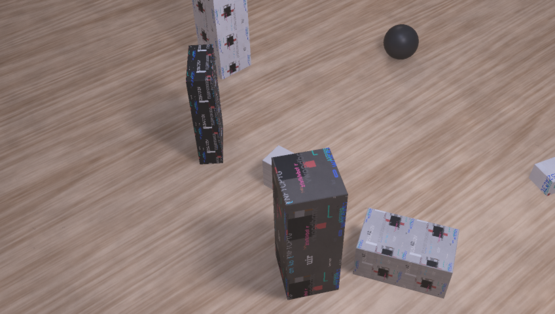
the box at 406,252 camera depth: 74.3 centimeters
more distant of the spot at pixel 275,95 / the spot at pixel 313,232: the spot at pixel 275,95
nearest to cam (the spot at pixel 535,10|the spot at pixel 326,107): the spot at pixel 326,107
camera-to-ball at 400,42 distance: 108.5 centimeters
